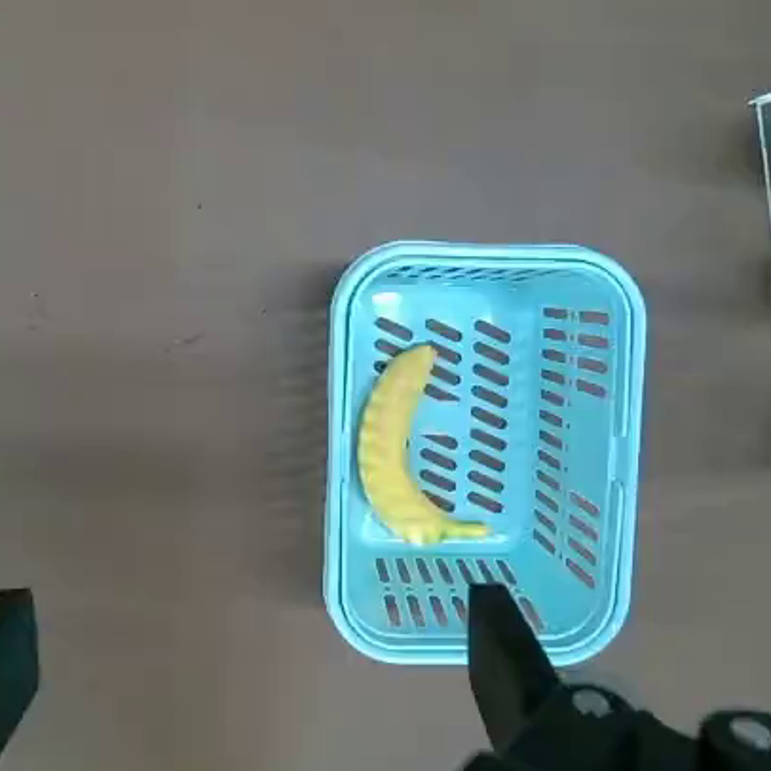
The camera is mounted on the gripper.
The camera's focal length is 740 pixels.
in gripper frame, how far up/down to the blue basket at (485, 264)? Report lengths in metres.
Up 0.062 m

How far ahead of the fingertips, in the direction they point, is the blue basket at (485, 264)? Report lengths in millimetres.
Approximately 321 mm

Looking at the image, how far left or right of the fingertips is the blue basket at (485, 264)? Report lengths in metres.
Right 0.126 m

